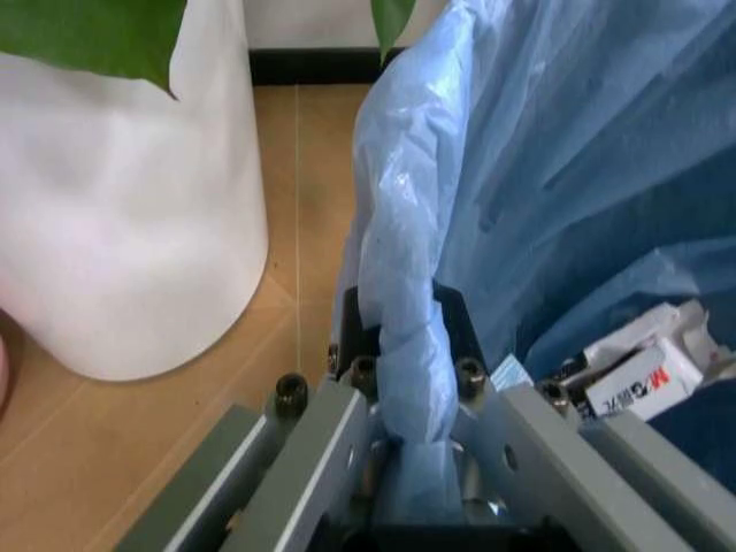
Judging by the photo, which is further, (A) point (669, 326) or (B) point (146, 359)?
(B) point (146, 359)

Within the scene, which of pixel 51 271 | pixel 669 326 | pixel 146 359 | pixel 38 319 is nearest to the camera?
pixel 669 326

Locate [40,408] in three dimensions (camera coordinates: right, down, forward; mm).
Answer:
(-416, 127, 475)

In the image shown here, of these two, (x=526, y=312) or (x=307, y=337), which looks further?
(x=307, y=337)

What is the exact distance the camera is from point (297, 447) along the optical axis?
0.244ft

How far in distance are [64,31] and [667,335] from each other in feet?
0.990

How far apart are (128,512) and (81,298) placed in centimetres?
19.4

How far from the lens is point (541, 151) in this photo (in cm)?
17.3

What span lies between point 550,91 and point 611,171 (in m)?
0.046

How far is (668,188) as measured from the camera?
171mm

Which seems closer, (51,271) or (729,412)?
(729,412)

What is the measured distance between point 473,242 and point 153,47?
7.32 inches

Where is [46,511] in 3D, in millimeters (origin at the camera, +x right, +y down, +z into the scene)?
(-363, 200, 423)

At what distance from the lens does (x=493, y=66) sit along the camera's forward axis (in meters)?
0.143

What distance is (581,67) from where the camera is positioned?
0.502 feet

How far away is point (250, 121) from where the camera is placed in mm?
461

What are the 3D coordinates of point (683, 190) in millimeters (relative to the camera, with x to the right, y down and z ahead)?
(147, -30, 169)

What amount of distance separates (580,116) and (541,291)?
0.085 metres

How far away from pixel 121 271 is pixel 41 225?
0.235 feet

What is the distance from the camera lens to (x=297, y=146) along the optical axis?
29.07 inches

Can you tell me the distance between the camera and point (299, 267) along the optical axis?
0.604 meters

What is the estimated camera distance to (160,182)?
0.345 m

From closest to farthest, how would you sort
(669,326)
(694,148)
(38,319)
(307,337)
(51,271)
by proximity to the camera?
(694,148) → (669,326) → (51,271) → (38,319) → (307,337)
